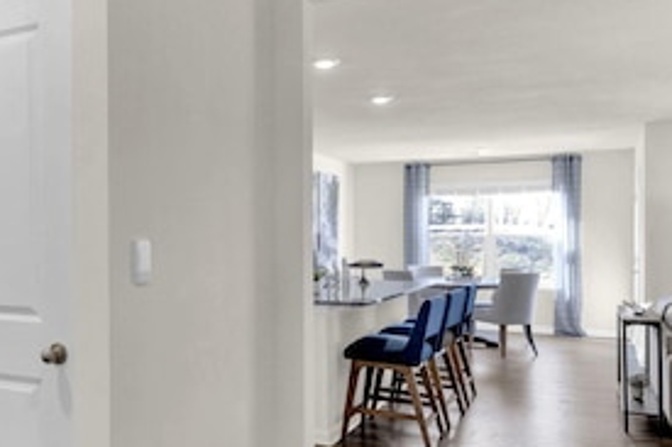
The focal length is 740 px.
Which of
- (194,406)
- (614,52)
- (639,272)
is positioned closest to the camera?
(194,406)

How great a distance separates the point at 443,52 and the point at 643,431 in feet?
9.25

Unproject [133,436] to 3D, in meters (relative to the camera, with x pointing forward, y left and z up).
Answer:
(1.91, 0.55, -0.58)

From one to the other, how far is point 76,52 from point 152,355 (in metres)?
0.86

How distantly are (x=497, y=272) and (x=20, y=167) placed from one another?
9414mm

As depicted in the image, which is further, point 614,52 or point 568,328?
point 568,328

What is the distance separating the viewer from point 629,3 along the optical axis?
4067 mm

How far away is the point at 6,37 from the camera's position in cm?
212

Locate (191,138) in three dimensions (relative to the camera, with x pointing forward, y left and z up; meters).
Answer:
(2.27, 0.46, 0.27)

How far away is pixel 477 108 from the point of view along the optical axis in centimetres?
685

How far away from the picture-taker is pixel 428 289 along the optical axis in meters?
8.03

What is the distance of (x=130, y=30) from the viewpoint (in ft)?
6.33

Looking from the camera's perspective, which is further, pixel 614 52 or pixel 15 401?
pixel 614 52

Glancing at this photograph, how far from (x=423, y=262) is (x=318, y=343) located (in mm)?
6540

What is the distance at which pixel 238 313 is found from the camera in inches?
103

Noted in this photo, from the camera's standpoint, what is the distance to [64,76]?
2.05 metres

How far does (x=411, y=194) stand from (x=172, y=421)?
916 centimetres

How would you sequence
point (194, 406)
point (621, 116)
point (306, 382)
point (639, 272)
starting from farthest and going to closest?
point (639, 272), point (621, 116), point (306, 382), point (194, 406)

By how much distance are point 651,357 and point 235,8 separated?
168 inches

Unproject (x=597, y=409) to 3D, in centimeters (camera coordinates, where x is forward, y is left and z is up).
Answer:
(601, -186, -140)

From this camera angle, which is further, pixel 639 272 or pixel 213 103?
pixel 639 272

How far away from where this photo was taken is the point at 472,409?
19.2 ft

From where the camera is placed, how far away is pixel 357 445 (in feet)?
15.2
